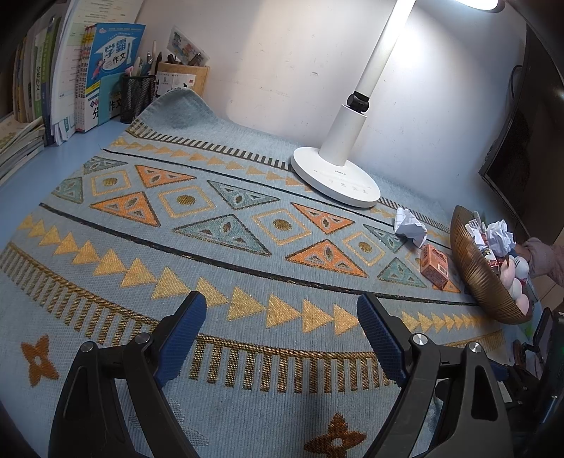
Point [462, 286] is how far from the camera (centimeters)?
~25.3 cm

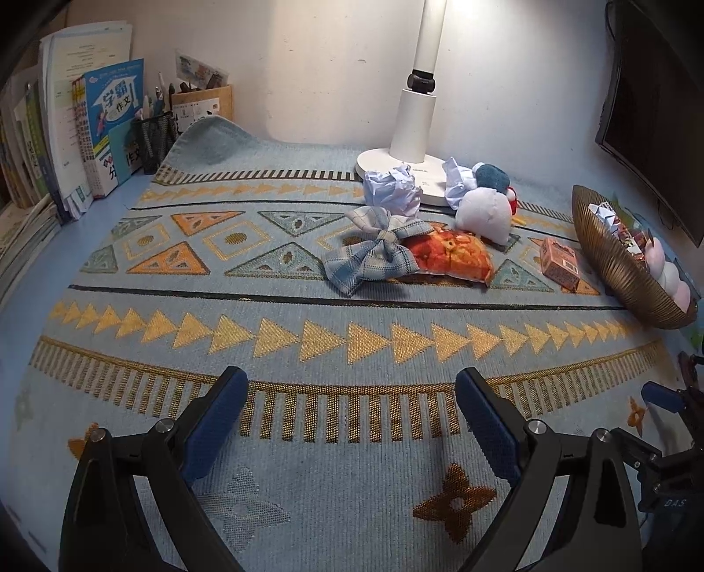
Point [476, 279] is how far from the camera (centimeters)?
~19.1 cm

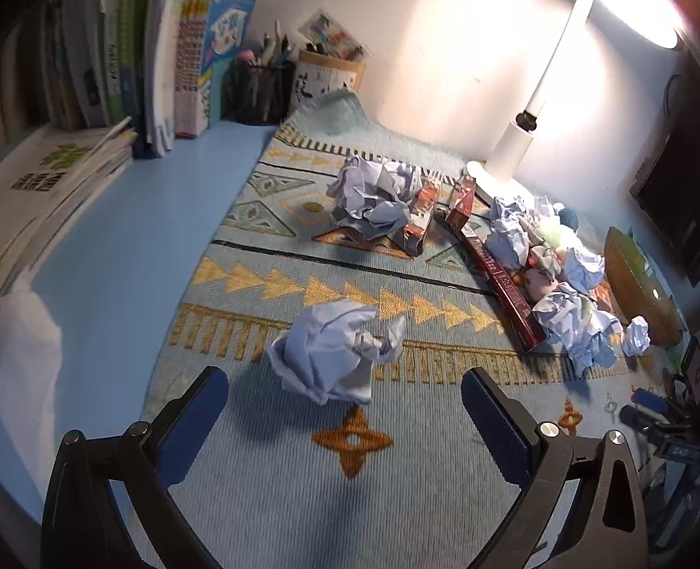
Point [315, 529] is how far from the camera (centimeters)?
~9.6 cm

